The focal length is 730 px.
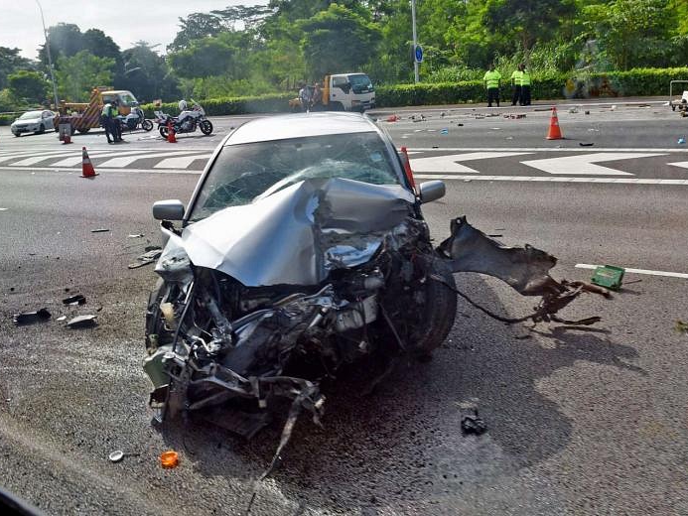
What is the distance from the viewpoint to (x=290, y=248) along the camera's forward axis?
14.1 ft

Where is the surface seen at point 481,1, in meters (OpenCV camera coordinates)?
(9.69, -18.02, 51.30)

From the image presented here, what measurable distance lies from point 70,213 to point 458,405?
10171 mm

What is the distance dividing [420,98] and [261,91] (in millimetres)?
24296

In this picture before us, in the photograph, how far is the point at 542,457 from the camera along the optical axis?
145 inches

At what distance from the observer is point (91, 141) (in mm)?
31946

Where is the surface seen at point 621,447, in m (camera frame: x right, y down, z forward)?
(1.42, 0.96, 3.73)

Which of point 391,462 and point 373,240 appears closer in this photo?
point 391,462

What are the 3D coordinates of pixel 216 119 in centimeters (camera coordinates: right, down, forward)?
(-743, -809, 4267)

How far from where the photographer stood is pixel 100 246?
984 centimetres

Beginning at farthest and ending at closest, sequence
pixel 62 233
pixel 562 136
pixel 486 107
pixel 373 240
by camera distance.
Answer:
pixel 486 107 > pixel 562 136 > pixel 62 233 > pixel 373 240

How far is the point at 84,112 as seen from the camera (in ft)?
126

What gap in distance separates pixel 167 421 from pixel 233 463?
28.0 inches

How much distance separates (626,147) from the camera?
1464 cm

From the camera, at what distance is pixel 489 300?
631cm

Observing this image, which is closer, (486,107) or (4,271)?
(4,271)

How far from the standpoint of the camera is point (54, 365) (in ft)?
18.3

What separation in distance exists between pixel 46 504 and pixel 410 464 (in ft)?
5.98

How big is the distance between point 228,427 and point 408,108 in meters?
35.3

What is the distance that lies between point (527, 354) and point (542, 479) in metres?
1.63

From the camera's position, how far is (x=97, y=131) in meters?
40.6

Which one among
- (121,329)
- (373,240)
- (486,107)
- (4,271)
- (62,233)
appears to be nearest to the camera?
(373,240)

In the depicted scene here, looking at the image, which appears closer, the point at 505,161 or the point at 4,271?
the point at 4,271
